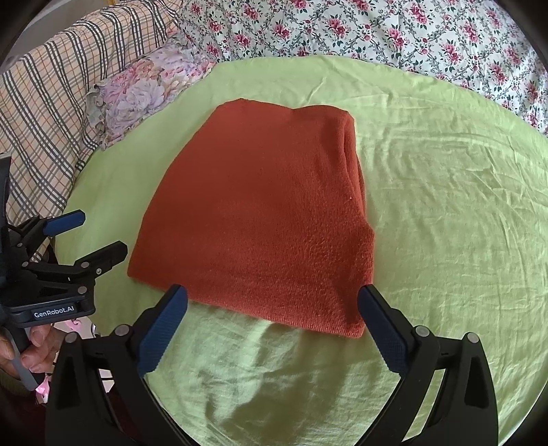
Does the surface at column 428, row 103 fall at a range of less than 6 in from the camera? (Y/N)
N
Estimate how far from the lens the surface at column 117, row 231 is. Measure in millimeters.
265 mm
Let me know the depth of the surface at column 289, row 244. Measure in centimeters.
17.3 cm
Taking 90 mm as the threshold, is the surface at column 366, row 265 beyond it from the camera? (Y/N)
Y
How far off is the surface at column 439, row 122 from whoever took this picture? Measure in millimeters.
258 mm
